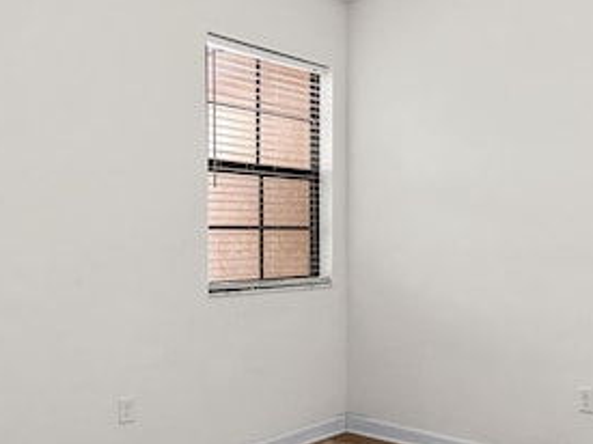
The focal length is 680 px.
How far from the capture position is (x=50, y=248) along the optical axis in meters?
2.94

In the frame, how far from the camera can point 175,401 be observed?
3.35 metres

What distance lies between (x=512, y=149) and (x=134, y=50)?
1905 millimetres

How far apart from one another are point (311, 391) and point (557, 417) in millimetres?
1449

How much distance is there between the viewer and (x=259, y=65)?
3925mm

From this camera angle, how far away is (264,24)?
12.5 feet

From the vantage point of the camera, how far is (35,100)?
2909 mm

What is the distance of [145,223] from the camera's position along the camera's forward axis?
326 cm

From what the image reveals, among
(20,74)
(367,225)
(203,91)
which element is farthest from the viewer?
(367,225)

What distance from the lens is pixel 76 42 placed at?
304 centimetres

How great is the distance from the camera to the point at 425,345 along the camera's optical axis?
3813 millimetres

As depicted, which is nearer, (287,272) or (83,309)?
(83,309)

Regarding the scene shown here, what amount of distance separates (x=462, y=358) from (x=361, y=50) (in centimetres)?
197

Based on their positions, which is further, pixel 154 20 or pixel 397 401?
pixel 397 401

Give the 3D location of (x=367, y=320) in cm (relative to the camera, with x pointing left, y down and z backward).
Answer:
(-45, 61, -414)

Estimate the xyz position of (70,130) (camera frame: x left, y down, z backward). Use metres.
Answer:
(0.94, -0.38, -3.01)

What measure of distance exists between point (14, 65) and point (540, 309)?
2.61 meters

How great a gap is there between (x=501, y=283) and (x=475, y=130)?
84cm

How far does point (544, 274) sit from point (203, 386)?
181 cm

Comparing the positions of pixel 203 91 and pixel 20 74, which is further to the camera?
pixel 203 91

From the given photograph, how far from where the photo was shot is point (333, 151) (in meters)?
4.20

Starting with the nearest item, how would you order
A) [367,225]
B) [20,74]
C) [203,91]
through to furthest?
[20,74], [203,91], [367,225]

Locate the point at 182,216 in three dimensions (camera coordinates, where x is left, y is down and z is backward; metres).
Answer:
(0.54, -0.02, -3.41)
